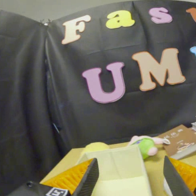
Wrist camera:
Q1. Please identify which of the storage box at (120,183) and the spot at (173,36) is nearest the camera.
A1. storage box at (120,183)

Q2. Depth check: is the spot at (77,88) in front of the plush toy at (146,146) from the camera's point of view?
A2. No

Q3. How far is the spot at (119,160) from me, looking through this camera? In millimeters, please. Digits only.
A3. 368

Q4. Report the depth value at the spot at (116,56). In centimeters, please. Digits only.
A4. 91.2

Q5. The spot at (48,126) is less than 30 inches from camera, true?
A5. No

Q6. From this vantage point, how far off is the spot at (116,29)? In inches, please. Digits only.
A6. 35.3

